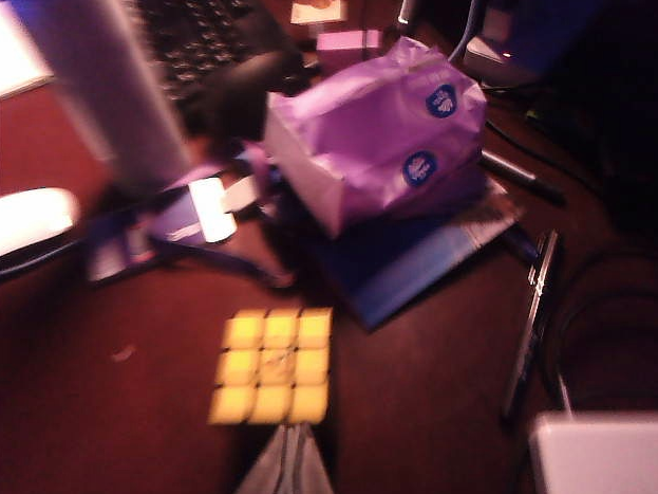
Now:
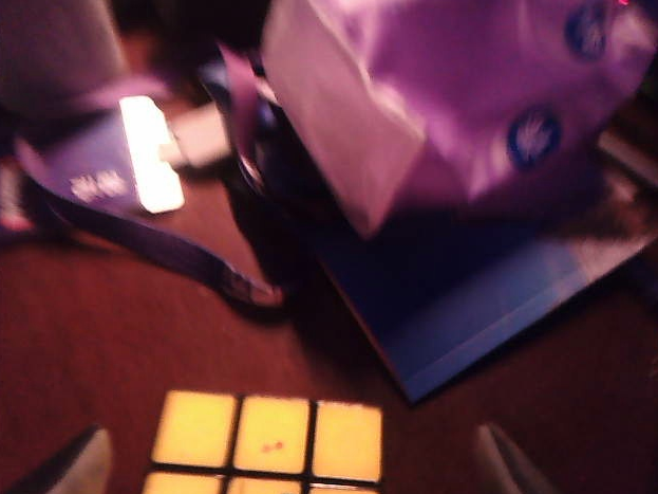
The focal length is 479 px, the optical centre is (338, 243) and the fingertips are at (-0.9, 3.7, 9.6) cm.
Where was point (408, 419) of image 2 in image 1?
[366, 340]
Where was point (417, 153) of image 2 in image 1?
[342, 189]
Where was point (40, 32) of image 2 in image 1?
[142, 149]
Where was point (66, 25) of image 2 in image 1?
[155, 144]
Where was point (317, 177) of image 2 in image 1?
[303, 209]
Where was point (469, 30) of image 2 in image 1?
[368, 116]
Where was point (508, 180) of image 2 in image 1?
[407, 193]
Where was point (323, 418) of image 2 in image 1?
[302, 322]
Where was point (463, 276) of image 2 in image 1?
[396, 254]
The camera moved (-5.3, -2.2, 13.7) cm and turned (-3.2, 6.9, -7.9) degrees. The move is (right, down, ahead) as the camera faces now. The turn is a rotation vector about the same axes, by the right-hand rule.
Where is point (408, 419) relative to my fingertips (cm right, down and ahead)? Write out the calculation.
In image 1: (366, 340)
Lens distortion: small
Corrected for the turn = (366, 340) rotated by (3.2, -6.9, 7.9) degrees = (297, 312)
Shift in x = 297 - 408 = -111 px
Pixels from centre = 297 - 338 = -41 px
Depth = (focal length · move right - pixels from centre · move ahead) / shift = (479 · (-5.3) - (-41) · 13.7) / (-111) = (-2538.7 - (-561.7)) / (-111) = -1977 / (-111) = 17.8 cm
Right of the camera = (x - centre x) · depth / focal length = (408 - 338) · 17.8 / 479 = 2.6 cm
Down from the camera = (y - centre y) · depth / focal length = (419 - 243) · 17.8 / 479 = 6.5 cm
From the fingertips = (right, down, depth) - fingertips = (2.6, 6.5, 17.8) - (-0.9, 3.7, 9.6) = (3.5, 2.8, 8.2) cm
Between the fingers? no
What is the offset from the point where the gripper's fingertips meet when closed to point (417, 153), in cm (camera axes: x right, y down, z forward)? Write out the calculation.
In image 1: (342, 189)
Lens distortion: small
Corrected for the turn = (342, 189) rotated by (3.2, -6.9, 7.9) degrees = (293, 158)
Shift in x = 293 - 417 = -124 px
Pixels from centre = 293 - 338 = -45 px
Depth = (focal length · move right - pixels from centre · move ahead) / shift = (479 · (-5.3) - (-45) · 13.7) / (-124) = (-2538.7 - (-616.5)) / (-124) = -1922.2 / (-124) = 15.5 cm
Right of the camera = (x - centre x) · depth / focal length = (417 - 338) · 15.5 / 479 = 2.6 cm
Down from the camera = (y - centre y) · depth / focal length = (153 - 243) · 15.5 / 479 = -2.9 cm
From the fingertips = (right, down, depth) - fingertips = (2.6, -2.9, 15.5) - (-0.9, 3.7, 9.6) = (3.5, -6.6, 5.9) cm
Between the fingers? no
